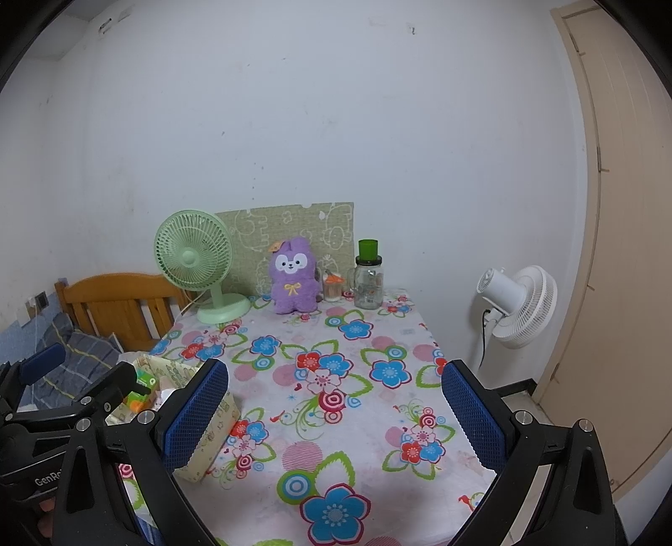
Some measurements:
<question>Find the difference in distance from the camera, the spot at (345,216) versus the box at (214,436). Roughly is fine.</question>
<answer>47 cm</answer>
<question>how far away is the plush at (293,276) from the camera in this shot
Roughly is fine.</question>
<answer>72 cm</answer>
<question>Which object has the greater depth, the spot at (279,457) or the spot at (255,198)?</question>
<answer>the spot at (255,198)</answer>
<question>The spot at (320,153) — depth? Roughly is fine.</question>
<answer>69 cm</answer>
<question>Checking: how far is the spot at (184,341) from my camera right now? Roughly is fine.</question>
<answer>60 cm</answer>
